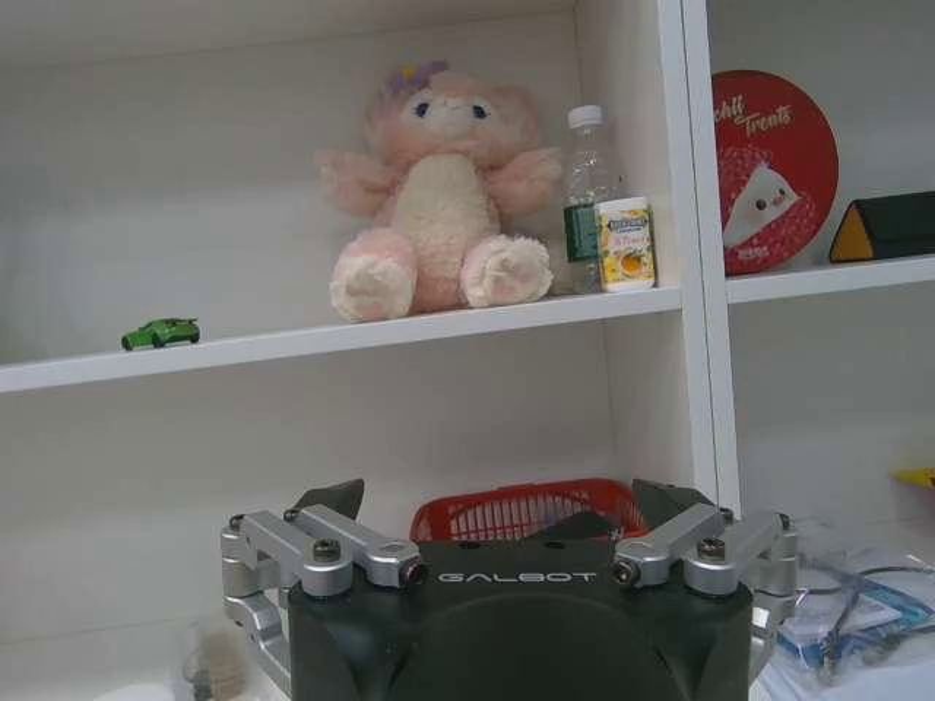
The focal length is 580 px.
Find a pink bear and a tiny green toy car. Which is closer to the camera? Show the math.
Pink bear: pixel (459, 167), depth ≈ 56.3 cm
Tiny green toy car: pixel (161, 332), depth ≈ 49.7 cm
Depths: 49.7 < 56.3
Answer: tiny green toy car
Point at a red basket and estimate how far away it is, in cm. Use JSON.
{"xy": [517, 511], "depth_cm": 71.0}
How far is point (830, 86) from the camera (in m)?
0.69
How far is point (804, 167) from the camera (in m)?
0.62
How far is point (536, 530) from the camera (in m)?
0.70
